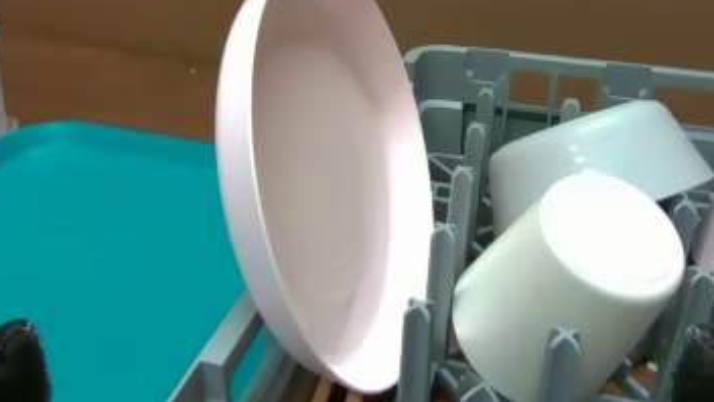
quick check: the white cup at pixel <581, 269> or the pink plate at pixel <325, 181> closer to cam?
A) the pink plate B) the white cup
B) the white cup
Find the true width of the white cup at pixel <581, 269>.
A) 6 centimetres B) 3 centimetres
A) 6 centimetres
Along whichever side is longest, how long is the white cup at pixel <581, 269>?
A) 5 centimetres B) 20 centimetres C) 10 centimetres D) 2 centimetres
C) 10 centimetres
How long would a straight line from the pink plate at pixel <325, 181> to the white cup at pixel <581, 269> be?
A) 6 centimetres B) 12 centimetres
B) 12 centimetres
